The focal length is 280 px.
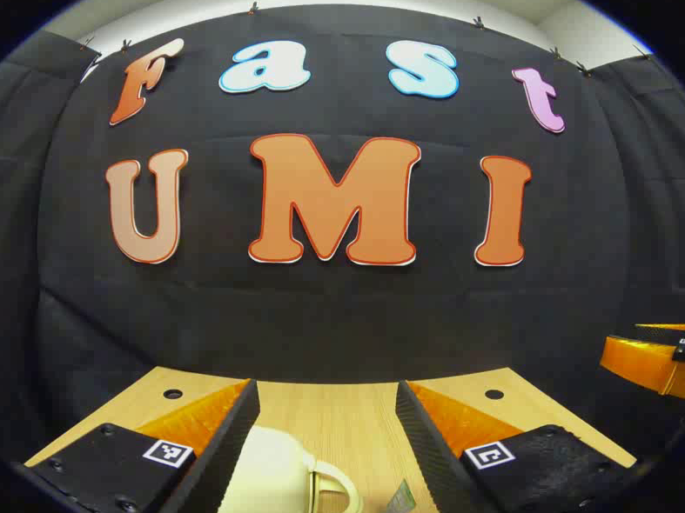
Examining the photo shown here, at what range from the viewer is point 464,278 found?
2.178 feet

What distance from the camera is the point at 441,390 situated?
65.6 centimetres

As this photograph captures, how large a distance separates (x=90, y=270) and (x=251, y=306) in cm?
54.7

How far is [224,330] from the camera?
25.99 inches

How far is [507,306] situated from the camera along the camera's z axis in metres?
0.636

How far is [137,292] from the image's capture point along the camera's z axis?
0.611m

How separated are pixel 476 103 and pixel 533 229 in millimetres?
391

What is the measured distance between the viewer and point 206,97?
0.513 meters

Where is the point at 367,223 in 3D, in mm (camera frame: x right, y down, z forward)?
(56, -83, 603)

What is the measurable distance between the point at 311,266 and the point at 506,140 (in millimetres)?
610

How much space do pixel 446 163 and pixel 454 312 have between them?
0.429 metres

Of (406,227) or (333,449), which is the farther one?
(406,227)

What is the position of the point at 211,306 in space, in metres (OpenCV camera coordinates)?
(-0.333, 0.143, 0.641)

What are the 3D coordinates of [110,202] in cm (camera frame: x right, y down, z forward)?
(-62.5, -17.6, 54.9)

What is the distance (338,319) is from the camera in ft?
2.198

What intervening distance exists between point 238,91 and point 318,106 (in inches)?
7.81

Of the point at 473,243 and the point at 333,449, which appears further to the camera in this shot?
the point at 473,243

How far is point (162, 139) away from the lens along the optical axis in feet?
1.736

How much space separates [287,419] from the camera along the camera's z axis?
548mm

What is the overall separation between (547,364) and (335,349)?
63.9cm

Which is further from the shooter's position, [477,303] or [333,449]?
[477,303]
